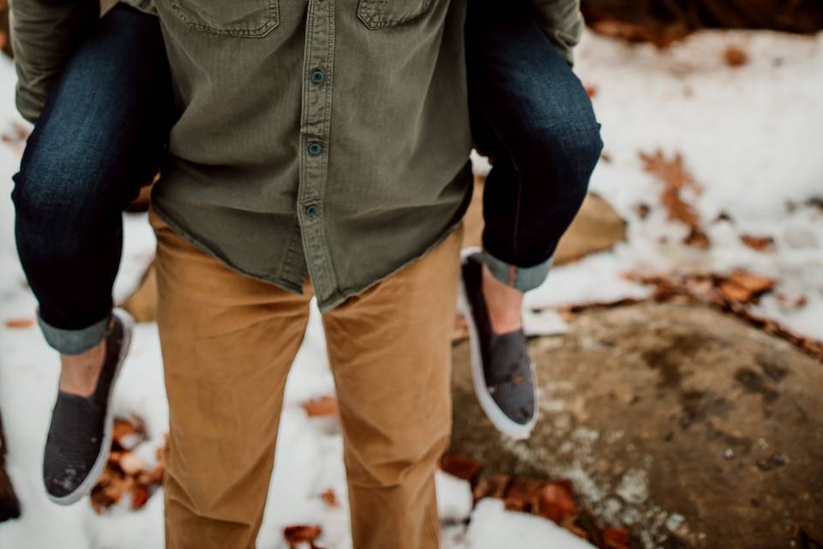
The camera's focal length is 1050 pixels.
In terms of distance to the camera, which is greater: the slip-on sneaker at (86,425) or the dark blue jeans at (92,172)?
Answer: the slip-on sneaker
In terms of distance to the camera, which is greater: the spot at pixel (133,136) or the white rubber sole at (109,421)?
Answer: the white rubber sole at (109,421)
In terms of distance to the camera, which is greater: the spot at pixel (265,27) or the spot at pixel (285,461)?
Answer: the spot at pixel (285,461)
